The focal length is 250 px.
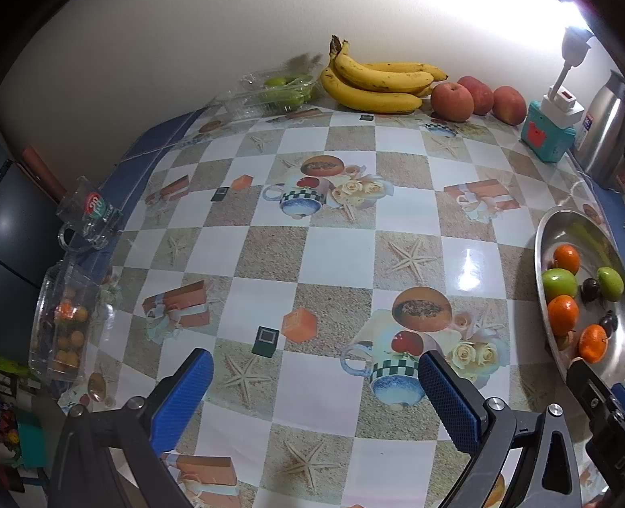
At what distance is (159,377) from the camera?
0.194 m

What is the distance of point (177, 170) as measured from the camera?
0.358 meters

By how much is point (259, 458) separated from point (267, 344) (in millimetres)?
102

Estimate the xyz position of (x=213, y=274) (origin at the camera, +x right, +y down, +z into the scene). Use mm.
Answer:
(-103, 20, 243)

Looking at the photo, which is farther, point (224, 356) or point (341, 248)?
point (341, 248)

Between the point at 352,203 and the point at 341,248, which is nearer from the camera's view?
the point at 341,248

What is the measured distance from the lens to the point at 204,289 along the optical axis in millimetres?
236

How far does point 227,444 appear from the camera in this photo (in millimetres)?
155

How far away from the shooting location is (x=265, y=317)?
0.687 feet

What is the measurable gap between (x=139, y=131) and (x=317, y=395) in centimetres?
84.4

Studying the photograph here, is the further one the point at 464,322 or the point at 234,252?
the point at 234,252

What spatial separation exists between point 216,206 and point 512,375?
0.371m

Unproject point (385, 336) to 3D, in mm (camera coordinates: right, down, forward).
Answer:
(59, 66, 184)

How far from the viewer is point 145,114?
0.519 metres

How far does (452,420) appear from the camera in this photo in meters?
0.061

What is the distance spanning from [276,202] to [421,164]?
7.21 inches

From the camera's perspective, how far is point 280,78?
41.8 cm
